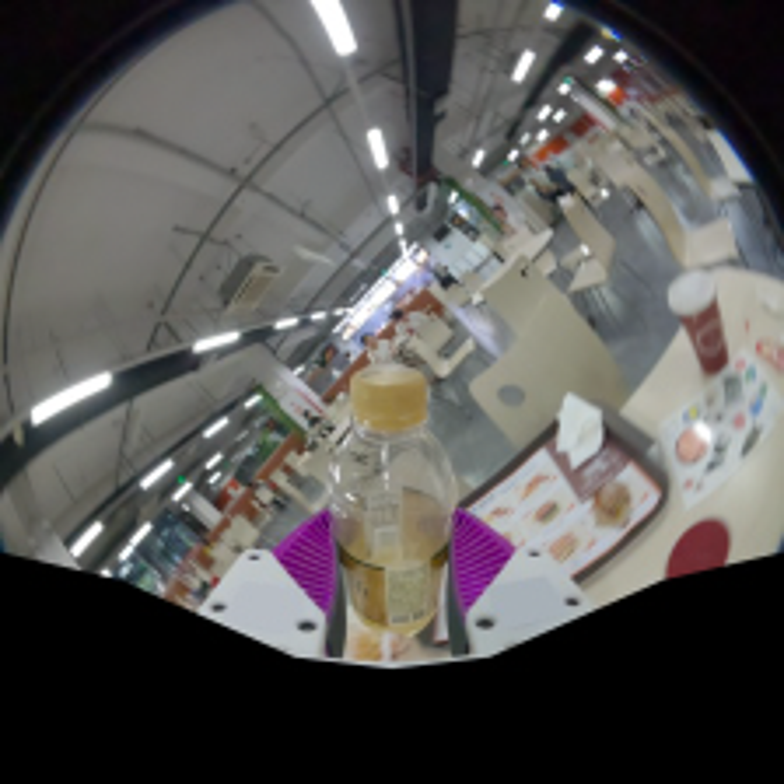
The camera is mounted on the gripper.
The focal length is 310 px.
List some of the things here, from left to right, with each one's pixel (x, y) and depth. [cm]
- air conditioner: [246, 285], 364.9 cm
- ceiling light: [376, 138], 271.4 cm
- white crumpled napkin: [582, 428], 40.5 cm

